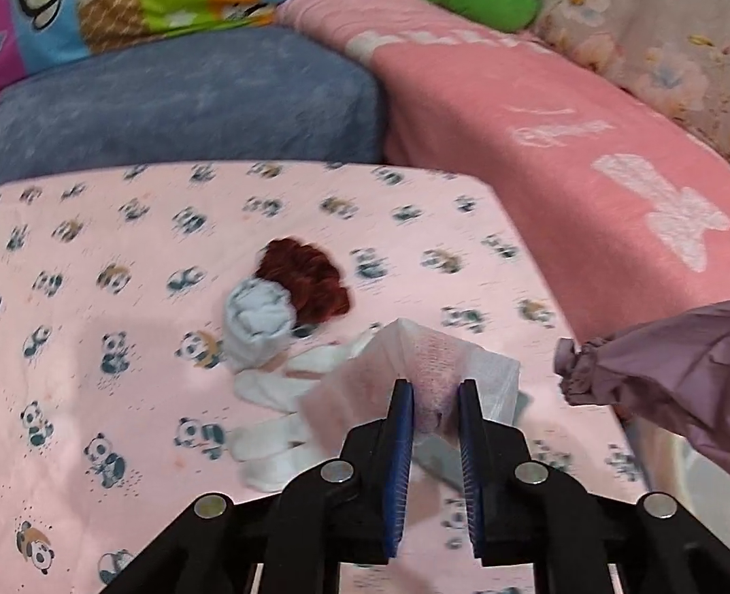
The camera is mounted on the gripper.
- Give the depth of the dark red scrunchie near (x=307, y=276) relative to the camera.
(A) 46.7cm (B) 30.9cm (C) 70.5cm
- B
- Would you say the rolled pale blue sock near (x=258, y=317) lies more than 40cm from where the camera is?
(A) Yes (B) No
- B
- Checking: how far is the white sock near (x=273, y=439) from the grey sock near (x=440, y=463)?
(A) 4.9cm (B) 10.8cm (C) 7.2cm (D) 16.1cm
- B
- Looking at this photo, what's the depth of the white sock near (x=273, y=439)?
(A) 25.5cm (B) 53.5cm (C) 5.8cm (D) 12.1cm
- A
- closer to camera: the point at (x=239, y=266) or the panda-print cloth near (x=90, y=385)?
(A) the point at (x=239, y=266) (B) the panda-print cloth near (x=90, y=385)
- B
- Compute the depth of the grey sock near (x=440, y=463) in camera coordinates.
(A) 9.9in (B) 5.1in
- A
